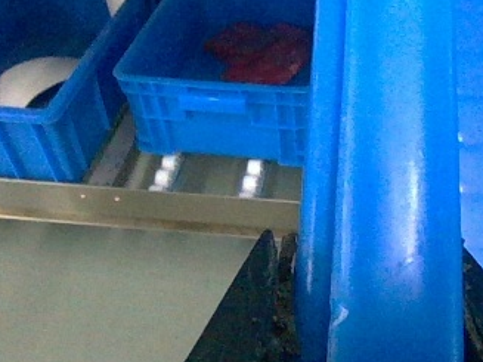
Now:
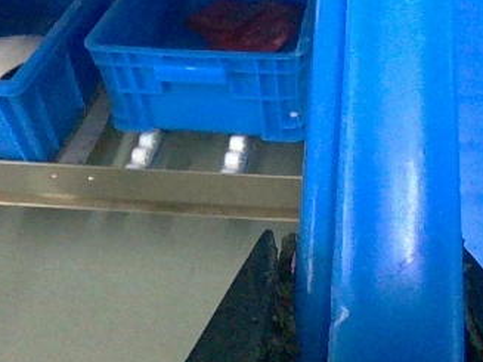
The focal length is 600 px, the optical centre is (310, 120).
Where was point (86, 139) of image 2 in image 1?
[113, 161]
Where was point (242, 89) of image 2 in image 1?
[261, 118]
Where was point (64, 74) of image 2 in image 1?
[92, 99]
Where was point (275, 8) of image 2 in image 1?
[291, 33]
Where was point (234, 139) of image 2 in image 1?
[251, 163]
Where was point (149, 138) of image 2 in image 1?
[172, 160]
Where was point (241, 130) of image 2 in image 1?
[258, 155]
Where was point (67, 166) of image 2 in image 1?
[95, 187]
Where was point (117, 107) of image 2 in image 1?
[142, 131]
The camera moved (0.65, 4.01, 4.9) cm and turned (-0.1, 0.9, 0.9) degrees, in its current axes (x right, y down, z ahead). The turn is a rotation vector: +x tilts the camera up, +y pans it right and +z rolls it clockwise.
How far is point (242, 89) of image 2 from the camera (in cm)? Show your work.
In image 1: (261, 118)
Lens distortion: small
With the camera's turn undone = (261, 118) rotated by (0.1, -0.9, -0.9) degrees = (251, 118)
Disparity in y = 118 - 89 = 29 px
Pixels from centre = 118 - 120 = -2 px
Depth = (focal length * move down - pixels from centre * move ahead) / disparity = (600 * 4.01 - (-2) * 4.9) / 29 = (2406 - (-9.8)) / 29 = 2415.8 / 29 = 83.3 cm
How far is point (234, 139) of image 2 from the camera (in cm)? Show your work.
In image 1: (251, 163)
Lens distortion: small
With the camera's turn undone = (251, 163) rotated by (0.1, -0.9, -0.9) degrees = (242, 163)
Disparity in y = 163 - 139 = 24 px
Pixels from centre = 163 - 120 = 43 px
Depth = (focal length * move down - pixels from centre * move ahead) / disparity = (600 * 4.01 - 43 * 4.9) / 24 = (2406 - 210.7) / 24 = 2195.3 / 24 = 91.5 cm
